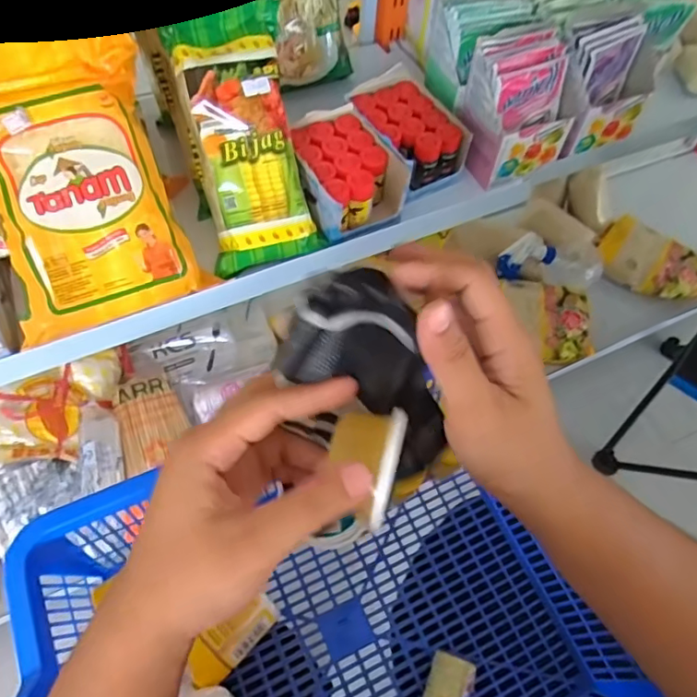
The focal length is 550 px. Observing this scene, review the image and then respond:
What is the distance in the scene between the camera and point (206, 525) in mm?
227

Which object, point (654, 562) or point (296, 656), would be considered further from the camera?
point (296, 656)

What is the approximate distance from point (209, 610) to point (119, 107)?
33.1 cm

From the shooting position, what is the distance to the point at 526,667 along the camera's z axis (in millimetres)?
390

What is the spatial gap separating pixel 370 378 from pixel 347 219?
0.257m

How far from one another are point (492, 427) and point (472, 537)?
0.698 ft

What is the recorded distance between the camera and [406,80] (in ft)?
1.809

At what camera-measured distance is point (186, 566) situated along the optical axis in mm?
223

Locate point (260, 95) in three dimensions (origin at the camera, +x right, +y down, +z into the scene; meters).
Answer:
(-0.069, -0.199, 0.434)

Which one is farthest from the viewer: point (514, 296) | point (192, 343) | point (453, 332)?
point (514, 296)

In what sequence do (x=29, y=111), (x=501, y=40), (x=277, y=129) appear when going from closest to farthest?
(x=29, y=111) < (x=277, y=129) < (x=501, y=40)

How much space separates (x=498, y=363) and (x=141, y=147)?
0.971ft

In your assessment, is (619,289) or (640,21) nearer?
(640,21)

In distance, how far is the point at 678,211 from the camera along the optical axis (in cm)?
144.3

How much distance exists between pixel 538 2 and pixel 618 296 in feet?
2.018

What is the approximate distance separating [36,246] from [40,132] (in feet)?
0.247

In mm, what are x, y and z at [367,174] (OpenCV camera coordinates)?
(16, -149, 475)

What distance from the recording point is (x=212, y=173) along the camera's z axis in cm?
44.1

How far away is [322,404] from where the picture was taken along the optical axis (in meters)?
0.263

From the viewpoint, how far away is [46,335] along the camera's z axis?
39.7cm

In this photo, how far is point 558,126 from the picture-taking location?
51.6 cm

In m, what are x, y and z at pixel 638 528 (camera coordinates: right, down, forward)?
(0.145, 0.090, 0.277)

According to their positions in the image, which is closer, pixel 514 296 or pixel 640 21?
pixel 640 21
